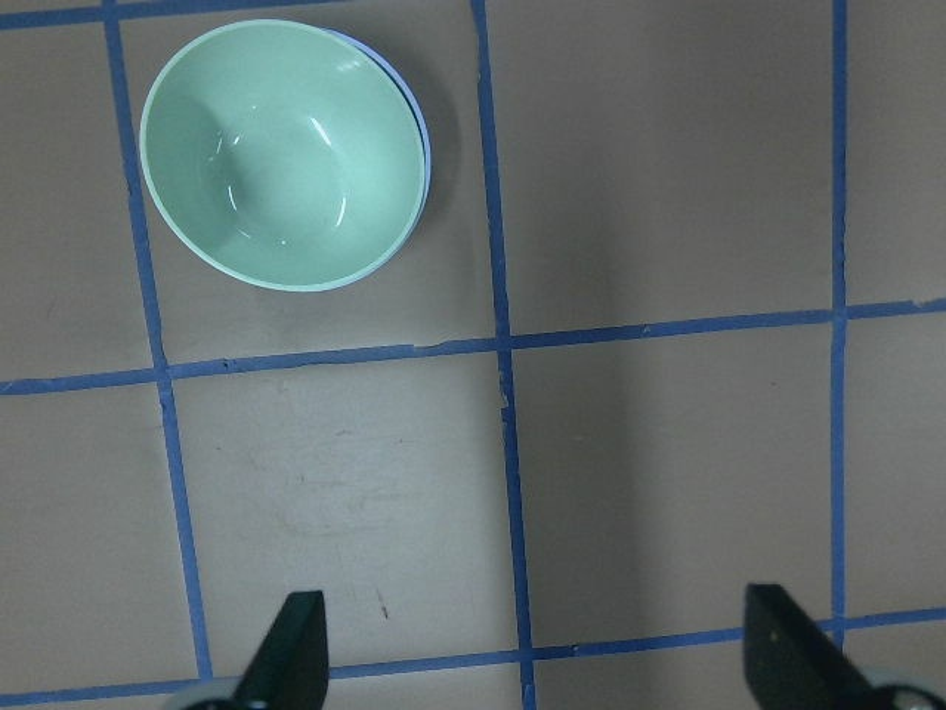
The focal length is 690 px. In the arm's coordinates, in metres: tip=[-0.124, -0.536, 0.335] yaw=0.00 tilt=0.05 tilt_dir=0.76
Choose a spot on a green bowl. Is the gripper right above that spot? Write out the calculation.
Green bowl: at (284, 159)
Going straight down, the gripper lands at: (480, 402)
Offset right in the picture: about -0.127 m
Offset up in the picture: about 0.168 m
Picture right, in the arm's axes = (cos(yaw), sin(yaw)) = (cos(0.00), sin(0.00)) = (1.000, 0.000)
Picture up, in the arm's axes = (-sin(yaw), cos(yaw)) = (0.000, 1.000)
Move = offset right * picture right + offset up * picture up = -0.127 * (1.000, 0.000) + 0.168 * (0.000, 1.000) = (-0.127, 0.168) m
Goal = tip + move = (-0.124, -0.536) + (-0.127, 0.168) = (-0.251, -0.368) m
Length of the move = sqrt((-0.127)^2 + 0.168^2) = 0.211 m
Lined up (within 0.02 m)? 0.211 >= 0.02, so no
